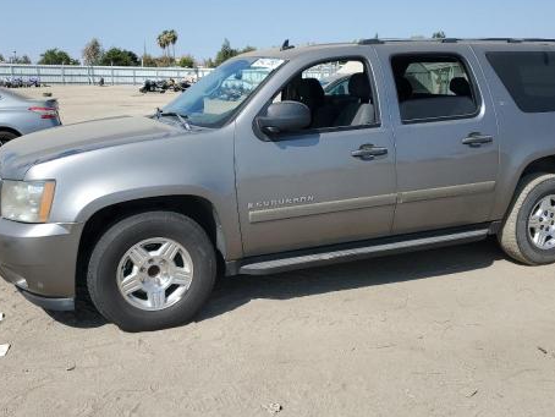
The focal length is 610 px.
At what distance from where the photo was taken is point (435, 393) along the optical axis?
3.34 m

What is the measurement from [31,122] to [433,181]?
8.08m

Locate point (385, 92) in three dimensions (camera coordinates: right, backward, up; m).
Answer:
(0.82, -4.62, 0.88)

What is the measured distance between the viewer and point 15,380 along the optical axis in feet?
11.7

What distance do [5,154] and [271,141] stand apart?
195cm

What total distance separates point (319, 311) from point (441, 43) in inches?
96.1

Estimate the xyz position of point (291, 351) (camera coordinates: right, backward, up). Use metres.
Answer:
(0.09, -3.86, -0.90)

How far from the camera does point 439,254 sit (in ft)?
18.6

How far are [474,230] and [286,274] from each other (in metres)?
1.62

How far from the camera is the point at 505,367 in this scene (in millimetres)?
3607

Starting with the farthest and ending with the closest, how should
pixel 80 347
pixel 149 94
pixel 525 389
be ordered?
1. pixel 149 94
2. pixel 80 347
3. pixel 525 389

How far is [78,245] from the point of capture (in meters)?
3.98

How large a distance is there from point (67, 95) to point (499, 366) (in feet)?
131

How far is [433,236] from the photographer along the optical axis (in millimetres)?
4890

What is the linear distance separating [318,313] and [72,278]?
168 cm

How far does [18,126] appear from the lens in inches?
415

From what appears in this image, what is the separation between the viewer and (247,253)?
4373mm

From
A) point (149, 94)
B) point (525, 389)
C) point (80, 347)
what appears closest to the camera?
point (525, 389)

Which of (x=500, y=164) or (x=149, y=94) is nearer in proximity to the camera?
(x=500, y=164)

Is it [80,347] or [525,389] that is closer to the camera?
[525,389]

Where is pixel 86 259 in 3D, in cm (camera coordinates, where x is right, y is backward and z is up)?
(-132, -428, -35)

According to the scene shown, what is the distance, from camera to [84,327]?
169 inches

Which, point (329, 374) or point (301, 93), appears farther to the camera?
point (301, 93)
